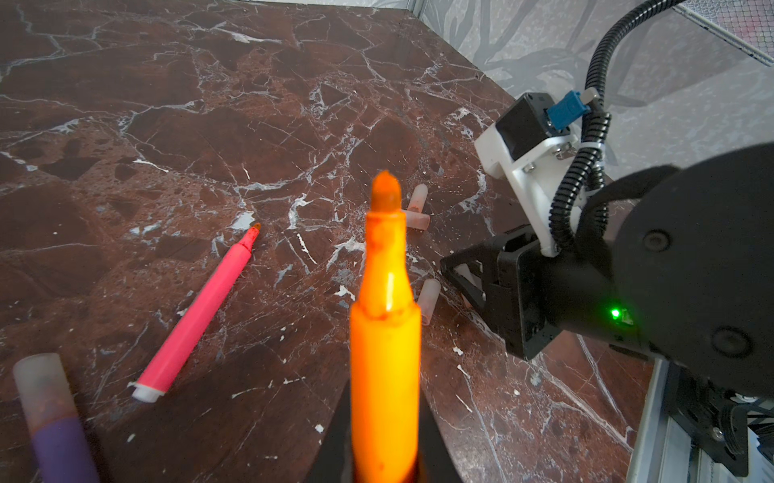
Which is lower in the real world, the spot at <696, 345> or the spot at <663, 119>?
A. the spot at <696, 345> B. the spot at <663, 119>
B.
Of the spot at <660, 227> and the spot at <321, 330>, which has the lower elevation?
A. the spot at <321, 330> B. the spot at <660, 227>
A.
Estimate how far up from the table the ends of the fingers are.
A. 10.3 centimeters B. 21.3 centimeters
A.
